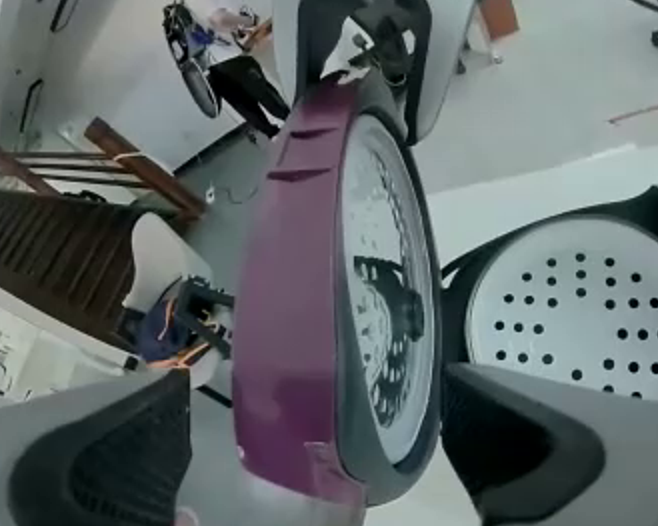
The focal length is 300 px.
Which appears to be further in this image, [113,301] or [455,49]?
[113,301]

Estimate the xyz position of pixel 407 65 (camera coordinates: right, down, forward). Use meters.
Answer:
(0.569, -1.377, 1.820)

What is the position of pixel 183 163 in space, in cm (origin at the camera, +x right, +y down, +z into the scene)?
(-199.4, -133.7, 368.3)

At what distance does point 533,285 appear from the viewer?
0.322m

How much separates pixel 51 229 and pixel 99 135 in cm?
154.1

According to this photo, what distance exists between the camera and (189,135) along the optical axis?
3.277m

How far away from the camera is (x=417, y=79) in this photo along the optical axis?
0.472 feet

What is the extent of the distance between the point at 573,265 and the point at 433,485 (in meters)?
0.364

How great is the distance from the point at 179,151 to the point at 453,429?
4.249m

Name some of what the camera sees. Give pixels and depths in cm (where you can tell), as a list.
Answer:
- dark staircase [65,251]: 253.1 cm
- backpack [197,59]

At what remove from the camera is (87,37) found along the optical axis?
6.710 feet

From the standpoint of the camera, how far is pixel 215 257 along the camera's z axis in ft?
7.463

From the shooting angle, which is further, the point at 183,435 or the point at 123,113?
the point at 123,113

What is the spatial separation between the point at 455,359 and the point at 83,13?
153.90 inches

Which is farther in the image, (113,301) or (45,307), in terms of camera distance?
(113,301)

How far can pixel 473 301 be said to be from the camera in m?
0.316

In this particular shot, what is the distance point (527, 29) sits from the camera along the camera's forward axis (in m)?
1.731

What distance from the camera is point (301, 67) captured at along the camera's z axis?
0.498 feet
